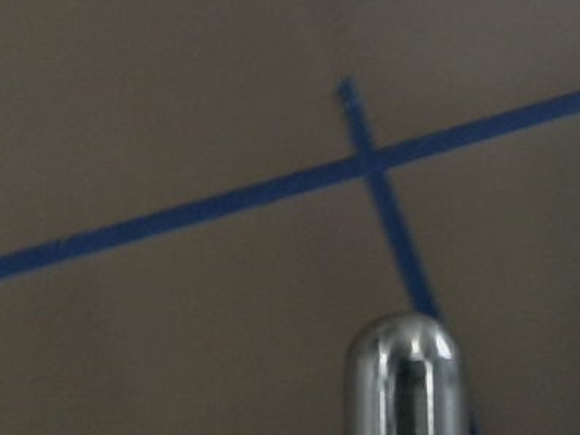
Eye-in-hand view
Operator: What depth would a depth sensor at the camera report for the point at x=276, y=263 (centimeters)?
Robot: 31.9
Operator: Camera distance of the point at x=320, y=189 (centimeters)?
Robot: 32.7
Operator: How far is the point at x=103, y=413 from where the picture was taken (centimeters)?
Robot: 30.5
Operator: Could you estimate how far the point at x=301, y=90 is from the camera (centimeters)?
Robot: 33.9
